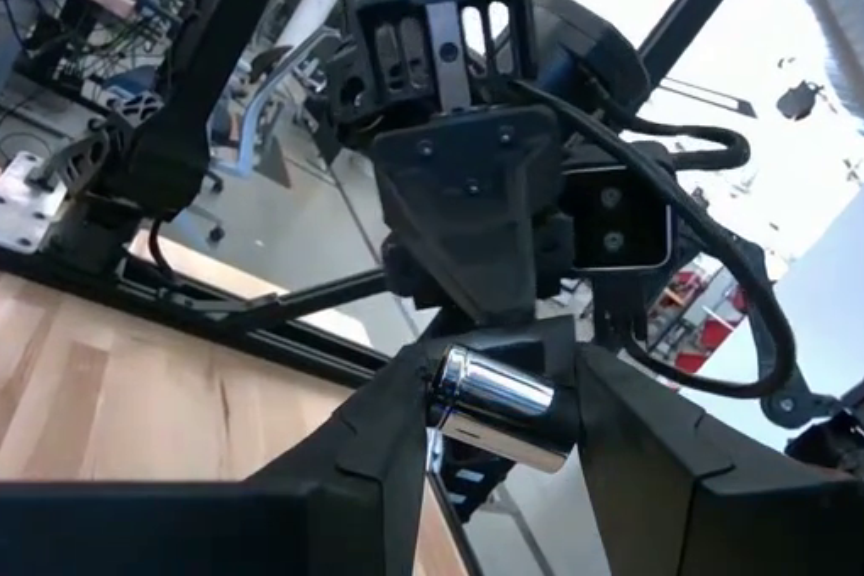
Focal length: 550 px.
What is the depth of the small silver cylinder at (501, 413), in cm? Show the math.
Real size ≈ 1.6 cm
Opposite edges: (488, 449), (519, 370)
Size in the image = √((519 - 488)² + (449 - 370)²) = 85 px
Depth = focal length · real size / size in the image = 550 · 1.6 / 85 = 10.4 cm
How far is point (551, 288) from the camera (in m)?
0.222
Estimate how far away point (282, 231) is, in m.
3.223
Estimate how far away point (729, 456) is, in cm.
6.3
